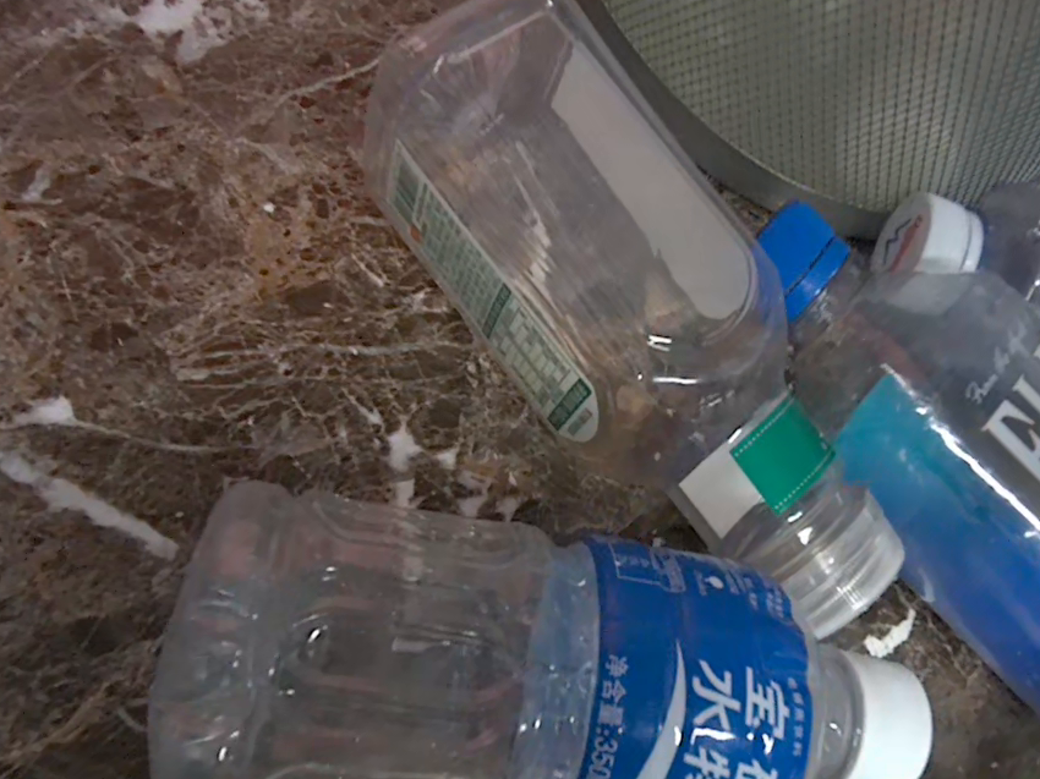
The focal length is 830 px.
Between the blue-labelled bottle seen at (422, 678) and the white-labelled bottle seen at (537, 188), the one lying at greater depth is the white-labelled bottle.
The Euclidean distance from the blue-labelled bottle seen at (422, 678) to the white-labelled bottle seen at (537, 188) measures 10.5cm.
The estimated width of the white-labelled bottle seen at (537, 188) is 6.5cm.
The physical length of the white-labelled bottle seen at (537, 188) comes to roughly 16.1cm.
